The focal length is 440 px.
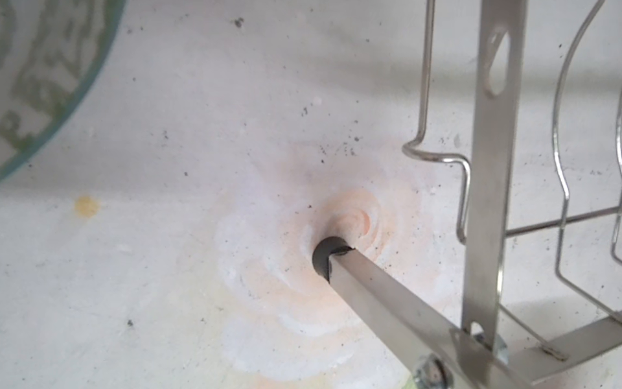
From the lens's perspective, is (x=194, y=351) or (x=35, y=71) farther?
(x=194, y=351)

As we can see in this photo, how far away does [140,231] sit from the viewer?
0.147 meters

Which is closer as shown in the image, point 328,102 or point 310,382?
point 328,102

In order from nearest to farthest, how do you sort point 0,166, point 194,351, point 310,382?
point 0,166 < point 194,351 < point 310,382

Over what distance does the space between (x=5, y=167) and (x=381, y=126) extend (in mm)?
117

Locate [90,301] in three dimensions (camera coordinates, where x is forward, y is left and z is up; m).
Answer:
(0.147, 0.067, -0.032)

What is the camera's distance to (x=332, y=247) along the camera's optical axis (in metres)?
0.165

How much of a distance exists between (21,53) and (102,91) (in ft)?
0.094

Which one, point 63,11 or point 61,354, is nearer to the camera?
point 63,11

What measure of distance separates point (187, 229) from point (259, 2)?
72 mm

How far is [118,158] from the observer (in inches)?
5.54

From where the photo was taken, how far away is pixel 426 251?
0.190 metres

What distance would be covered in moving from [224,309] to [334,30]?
0.100 meters

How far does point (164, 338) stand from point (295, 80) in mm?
95

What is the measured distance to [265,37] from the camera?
14.7 cm

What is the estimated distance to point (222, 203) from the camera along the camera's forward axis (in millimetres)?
154

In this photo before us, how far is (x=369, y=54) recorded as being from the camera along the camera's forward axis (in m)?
0.159

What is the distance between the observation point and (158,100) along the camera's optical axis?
0.462 feet

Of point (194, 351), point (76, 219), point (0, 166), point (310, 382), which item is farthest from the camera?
point (310, 382)

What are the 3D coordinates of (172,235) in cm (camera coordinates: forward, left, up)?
(15.1, 4.4, -1.3)

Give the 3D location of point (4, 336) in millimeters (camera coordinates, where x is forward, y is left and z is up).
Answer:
(141, 89, -40)

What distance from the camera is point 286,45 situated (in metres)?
0.150

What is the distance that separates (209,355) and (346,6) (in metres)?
0.126
